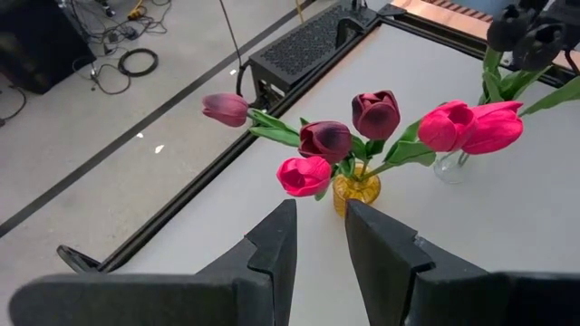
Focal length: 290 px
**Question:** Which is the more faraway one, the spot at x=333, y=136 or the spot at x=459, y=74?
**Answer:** The spot at x=459, y=74

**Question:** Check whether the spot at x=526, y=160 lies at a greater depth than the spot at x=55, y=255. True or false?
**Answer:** False

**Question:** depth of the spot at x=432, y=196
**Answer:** 51.5 cm

